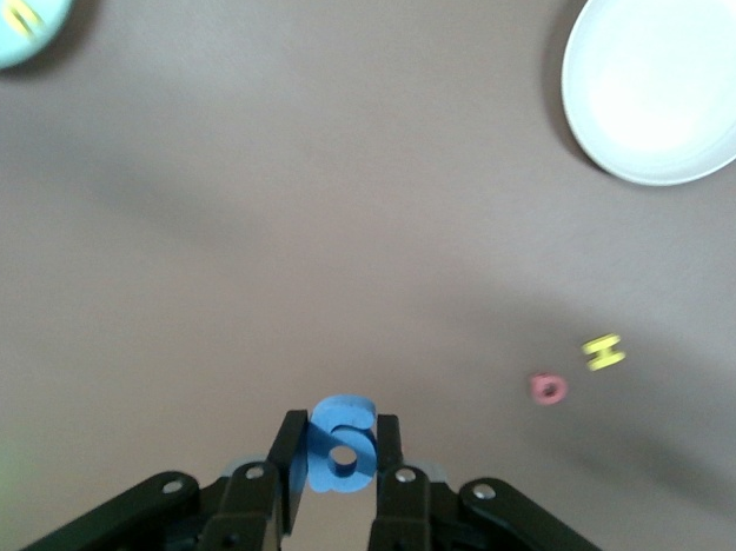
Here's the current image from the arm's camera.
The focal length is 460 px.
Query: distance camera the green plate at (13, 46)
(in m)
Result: approx. 0.411m
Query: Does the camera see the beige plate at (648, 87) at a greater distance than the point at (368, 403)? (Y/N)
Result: Y
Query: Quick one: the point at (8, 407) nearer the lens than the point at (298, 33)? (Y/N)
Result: N
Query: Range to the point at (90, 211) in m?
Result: approx. 0.454m
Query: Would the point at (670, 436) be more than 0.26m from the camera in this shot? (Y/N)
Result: Y
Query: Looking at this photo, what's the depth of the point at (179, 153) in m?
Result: approx. 0.440m
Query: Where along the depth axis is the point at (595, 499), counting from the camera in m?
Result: approx. 0.522m
